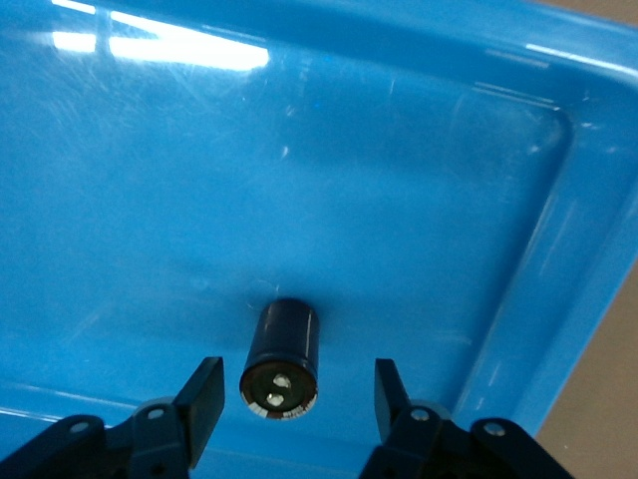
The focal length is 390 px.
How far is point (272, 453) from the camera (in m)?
0.22
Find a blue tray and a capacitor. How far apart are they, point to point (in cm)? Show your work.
Blue tray: pixel (411, 167), depth ~ 15.9 cm
Capacitor: pixel (277, 384), depth ~ 14.2 cm
Difference in the image plane ~ 9.9 cm
Depth difference = 15.9 - 14.2 = 1.7 cm
Distance = sqrt(difference in the image plane**2 + depth difference**2) = sqrt(9.9**2 + 1.7**2) = 10.0 cm
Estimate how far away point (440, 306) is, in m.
0.18
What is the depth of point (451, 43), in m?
0.12
